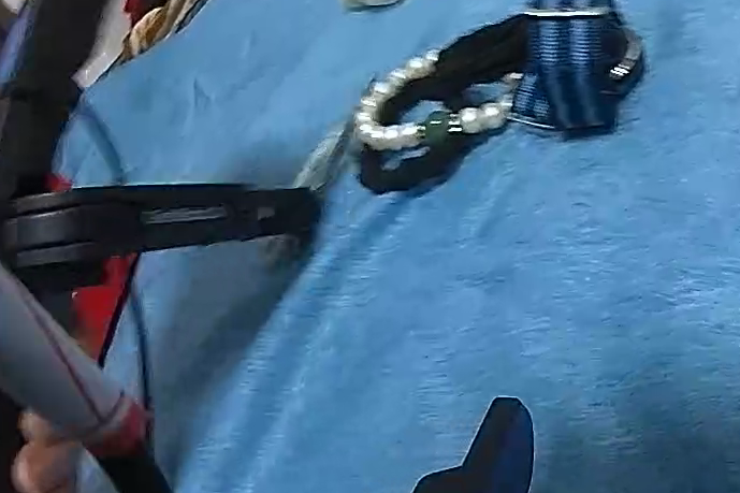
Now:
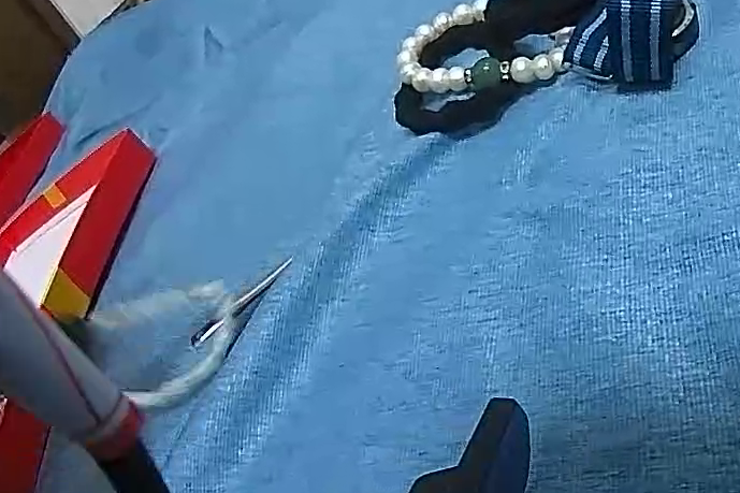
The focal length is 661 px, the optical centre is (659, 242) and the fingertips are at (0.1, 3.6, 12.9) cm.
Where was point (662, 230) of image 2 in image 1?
[600, 289]
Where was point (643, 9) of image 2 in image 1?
[569, 60]
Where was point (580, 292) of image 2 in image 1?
[525, 356]
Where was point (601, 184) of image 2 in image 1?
[543, 242]
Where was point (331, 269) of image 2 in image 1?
[299, 335]
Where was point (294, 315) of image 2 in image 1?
[268, 384]
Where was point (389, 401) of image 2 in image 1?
[355, 466]
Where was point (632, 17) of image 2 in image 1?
[559, 70]
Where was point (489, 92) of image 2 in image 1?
[441, 147]
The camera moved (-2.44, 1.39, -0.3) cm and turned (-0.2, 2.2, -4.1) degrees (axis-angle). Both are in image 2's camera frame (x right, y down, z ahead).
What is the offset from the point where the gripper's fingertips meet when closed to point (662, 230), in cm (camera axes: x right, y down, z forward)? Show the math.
In image 1: (600, 289)
Lens distortion: small
Without the rotation = (600, 289) rotated by (0.2, -2.2, 4.1) degrees = (571, 282)
Disparity in x = 571 - 662 = -91 px
Pixels from centre = 571 - 659 = -88 px
Depth = (focal length × move right - pixels from centre × move ahead) / disparity = (661 × (-2.44) - (-88) × (-0.3)) / (-91) = (-1612.84 - 26.4) / (-91) = -1639.24 / (-91) = 18.0 cm
Right of the camera = (x - centre x) × depth / focal length = (662 - 659) × 18.0 / 661 = 0.1 cm
Down from the camera = (y - centre y) × depth / focal length = (230 - 242) × 18.0 / 661 = -0.3 cm
From the fingertips = (right, down, depth) - fingertips = (0.1, -0.3, 18.0) - (0.1, 3.6, 12.9) = (0.0, -3.9, 5.1) cm
Is that point where the fingertips would close? no
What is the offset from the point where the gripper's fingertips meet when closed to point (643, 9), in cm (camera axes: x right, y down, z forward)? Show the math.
In image 1: (569, 60)
Lens distortion: small
Without the rotation = (569, 60) rotated by (0.2, -2.2, 4.1) degrees = (556, 50)
Disparity in x = 556 - 643 = -87 px
Pixels from centre = 556 - 659 = -103 px
Depth = (focal length × move right - pixels from centre × move ahead) / disparity = (661 × (-2.44) - (-103) × (-0.3)) / (-87) = (-1612.84 - 30.9) / (-87) = -1643.74 / (-87) = 18.9 cm
Right of the camera ≈ -0.5 cm
Down from the camera ≈ -7.0 cm
From the fingertips = (right, down, depth) - fingertips = (-0.5, -7.0, 18.9) - (0.1, 3.6, 12.9) = (-0.6, -10.6, 6.0) cm
Is that point where the fingertips would close? no
